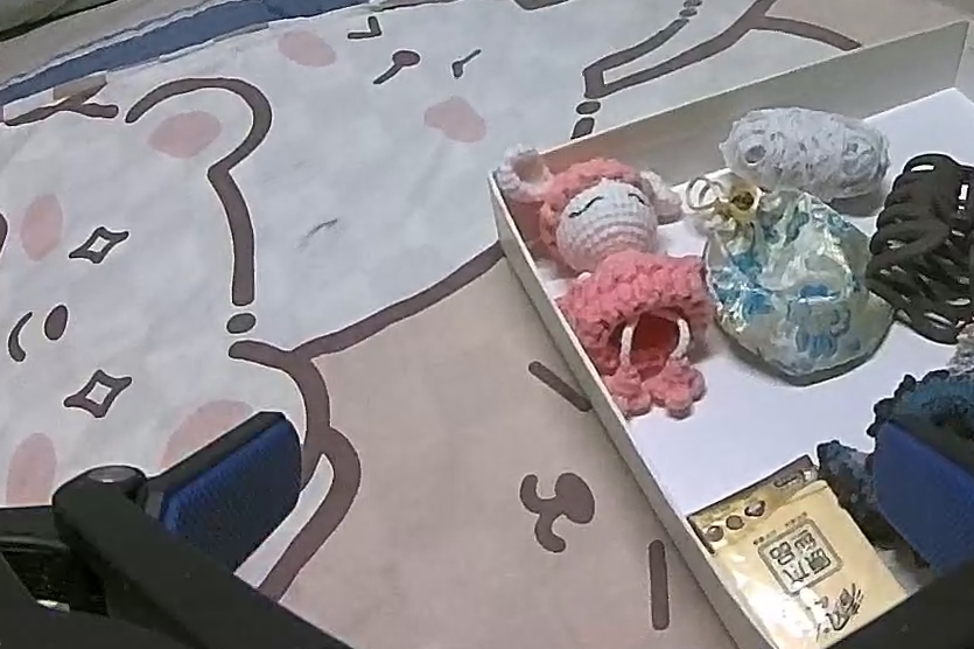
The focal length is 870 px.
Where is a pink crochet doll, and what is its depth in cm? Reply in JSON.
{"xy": [637, 306], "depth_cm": 34.9}
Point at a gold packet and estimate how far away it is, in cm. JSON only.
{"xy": [793, 559], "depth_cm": 28.2}
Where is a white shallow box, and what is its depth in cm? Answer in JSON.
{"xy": [954, 90], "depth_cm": 51.8}
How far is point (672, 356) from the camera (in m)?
0.363
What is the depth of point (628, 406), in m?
0.358
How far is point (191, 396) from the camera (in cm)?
36.5
